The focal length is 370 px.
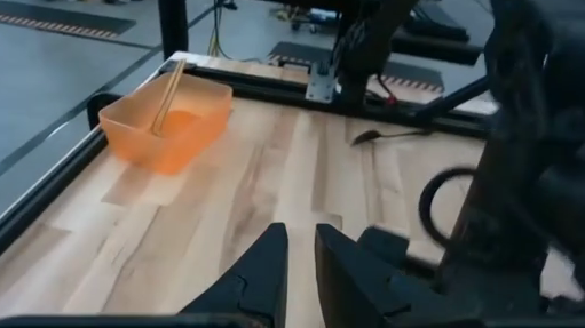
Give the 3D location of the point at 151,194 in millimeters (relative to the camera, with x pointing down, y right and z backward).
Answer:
(41, -185, -473)

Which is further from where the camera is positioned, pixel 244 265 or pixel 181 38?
pixel 181 38

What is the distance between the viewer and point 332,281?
8.6 centimetres

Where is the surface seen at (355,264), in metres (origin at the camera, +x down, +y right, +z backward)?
(0.021, 0.013, -0.078)

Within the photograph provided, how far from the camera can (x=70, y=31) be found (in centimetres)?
308.5

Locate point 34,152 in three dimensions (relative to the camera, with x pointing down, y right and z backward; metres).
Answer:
(-0.059, -1.301, -1.776)

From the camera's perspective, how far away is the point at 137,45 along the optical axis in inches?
119.43

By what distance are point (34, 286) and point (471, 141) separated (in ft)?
2.306

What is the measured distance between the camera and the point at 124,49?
291.4 cm

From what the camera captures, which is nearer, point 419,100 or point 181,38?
point 419,100

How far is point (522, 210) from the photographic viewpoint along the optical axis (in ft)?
0.754

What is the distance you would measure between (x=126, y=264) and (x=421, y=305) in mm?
386

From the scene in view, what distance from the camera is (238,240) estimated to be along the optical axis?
0.432 meters

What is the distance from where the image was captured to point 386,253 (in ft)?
0.971

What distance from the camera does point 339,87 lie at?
2.398 feet

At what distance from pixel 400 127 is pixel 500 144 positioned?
0.472 metres

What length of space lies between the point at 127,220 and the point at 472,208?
0.366 meters

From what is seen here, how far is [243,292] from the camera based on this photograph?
6.4cm

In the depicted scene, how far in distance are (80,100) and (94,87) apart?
19.0 centimetres

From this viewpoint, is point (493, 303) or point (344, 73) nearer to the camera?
point (493, 303)

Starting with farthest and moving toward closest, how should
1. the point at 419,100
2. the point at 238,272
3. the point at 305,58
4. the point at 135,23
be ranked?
1. the point at 135,23
2. the point at 305,58
3. the point at 419,100
4. the point at 238,272

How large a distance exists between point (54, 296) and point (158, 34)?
3323 millimetres

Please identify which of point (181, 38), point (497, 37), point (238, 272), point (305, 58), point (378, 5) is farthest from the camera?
point (305, 58)
